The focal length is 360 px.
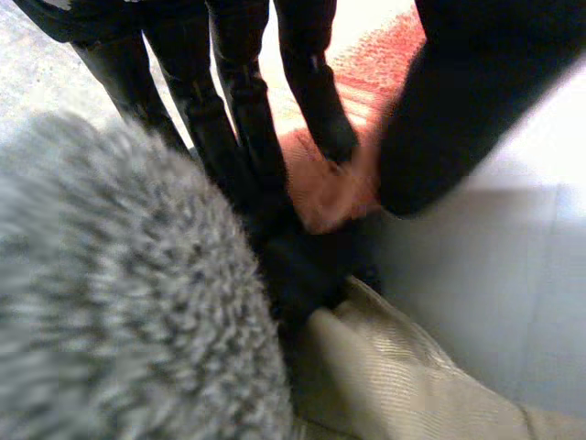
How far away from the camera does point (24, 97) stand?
47.8 centimetres

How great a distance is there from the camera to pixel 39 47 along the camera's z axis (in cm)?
48.8

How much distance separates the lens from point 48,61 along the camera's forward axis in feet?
1.618

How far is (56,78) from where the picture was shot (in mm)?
497
